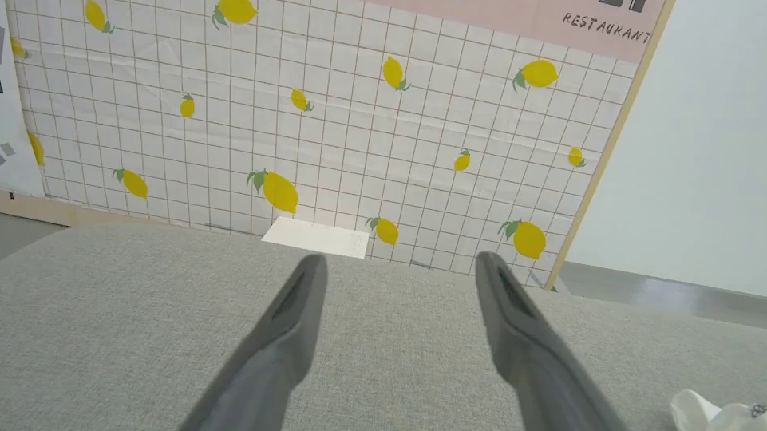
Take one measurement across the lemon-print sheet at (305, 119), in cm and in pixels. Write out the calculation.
True span ≈ 127.3 cm
Edges: (15, 61), (591, 176)
Span in pixels = sqrt((591 - 15)^2 + (176 - 61)^2) = 587 px
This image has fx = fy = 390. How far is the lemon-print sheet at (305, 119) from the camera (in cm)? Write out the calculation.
Distance = focal length * true span / span in pixels = 390 * 127.3 / 587 = 84.6 cm
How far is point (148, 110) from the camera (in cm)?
84.3
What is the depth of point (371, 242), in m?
0.963
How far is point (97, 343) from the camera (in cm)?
25.6
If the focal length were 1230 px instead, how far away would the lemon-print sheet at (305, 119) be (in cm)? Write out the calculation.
Distance = focal length * true span / span in pixels = 1230 * 127.3 / 587 = 266.7 cm
